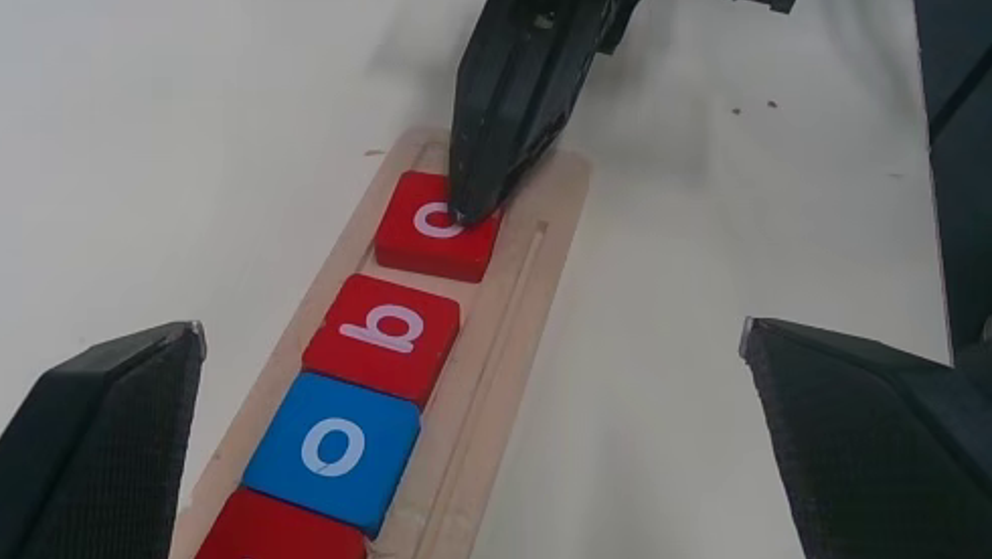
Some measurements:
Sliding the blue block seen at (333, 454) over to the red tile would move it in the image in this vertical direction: up.
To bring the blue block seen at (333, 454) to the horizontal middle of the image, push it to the right.
